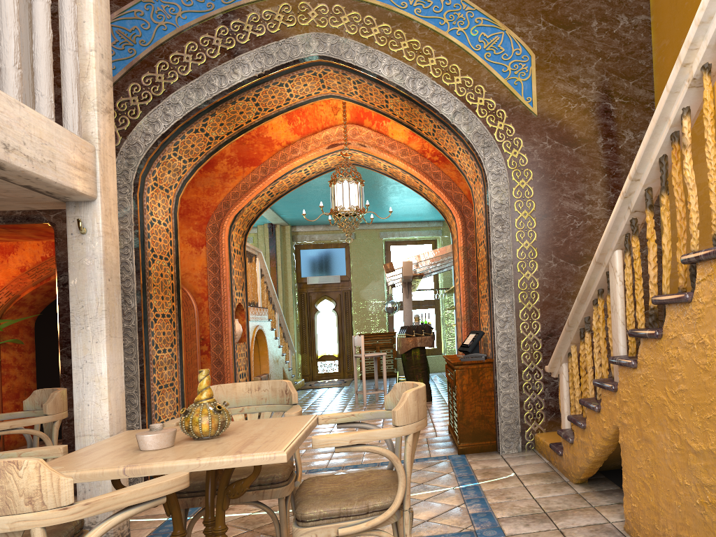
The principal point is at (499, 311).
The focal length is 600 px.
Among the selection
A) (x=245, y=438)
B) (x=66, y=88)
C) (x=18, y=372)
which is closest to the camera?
(x=245, y=438)

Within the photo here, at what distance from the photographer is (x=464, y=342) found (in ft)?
24.1

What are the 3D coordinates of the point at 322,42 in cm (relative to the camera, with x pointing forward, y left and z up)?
(629, 194, 284)

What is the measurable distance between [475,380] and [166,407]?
11.1 feet

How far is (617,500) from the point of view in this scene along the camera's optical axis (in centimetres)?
470

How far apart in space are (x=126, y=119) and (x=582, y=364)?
521 cm

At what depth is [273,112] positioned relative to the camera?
7206mm

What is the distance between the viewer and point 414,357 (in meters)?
11.1

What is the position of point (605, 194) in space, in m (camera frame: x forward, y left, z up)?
(6.89, -1.18, 1.35)

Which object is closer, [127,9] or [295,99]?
[127,9]

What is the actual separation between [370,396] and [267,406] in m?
8.74

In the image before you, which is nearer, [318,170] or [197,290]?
[197,290]

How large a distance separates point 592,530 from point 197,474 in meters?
2.57

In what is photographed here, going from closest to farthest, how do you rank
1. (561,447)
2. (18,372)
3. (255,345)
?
(561,447)
(18,372)
(255,345)

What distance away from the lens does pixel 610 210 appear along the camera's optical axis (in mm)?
6891

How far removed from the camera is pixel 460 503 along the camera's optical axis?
4.89 meters

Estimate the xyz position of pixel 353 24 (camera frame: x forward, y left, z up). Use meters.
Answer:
(6.44, 1.66, 3.10)

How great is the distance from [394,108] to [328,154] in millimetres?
2906

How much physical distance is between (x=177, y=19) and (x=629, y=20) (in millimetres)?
4914

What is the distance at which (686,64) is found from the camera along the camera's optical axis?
2.94 meters

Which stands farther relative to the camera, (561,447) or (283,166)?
(283,166)

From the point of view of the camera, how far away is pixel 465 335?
971 centimetres

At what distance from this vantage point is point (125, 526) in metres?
4.19
